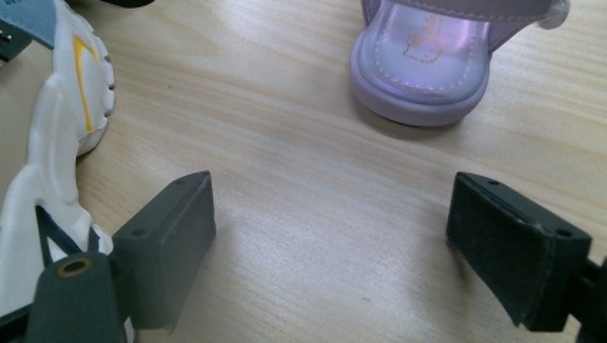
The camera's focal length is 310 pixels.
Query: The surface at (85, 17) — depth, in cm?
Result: 16.1
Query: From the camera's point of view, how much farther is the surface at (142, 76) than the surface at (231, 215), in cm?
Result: 3.2
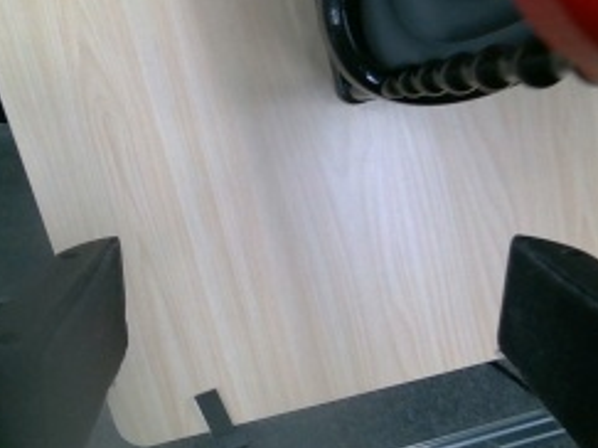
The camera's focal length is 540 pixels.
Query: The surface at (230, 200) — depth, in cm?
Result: 42.5
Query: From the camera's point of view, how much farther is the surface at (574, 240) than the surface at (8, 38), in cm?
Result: 8.5
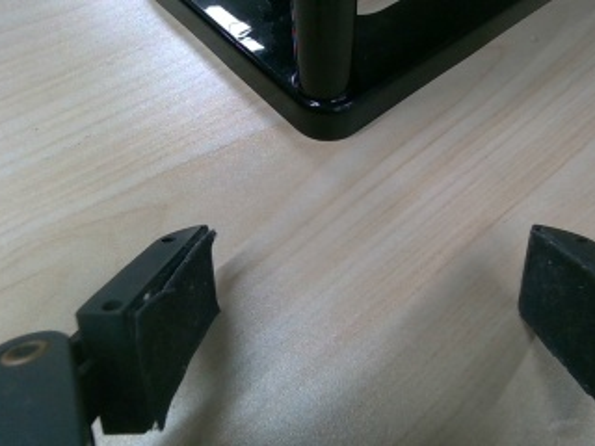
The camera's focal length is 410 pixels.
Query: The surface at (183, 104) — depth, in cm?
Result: 13.9
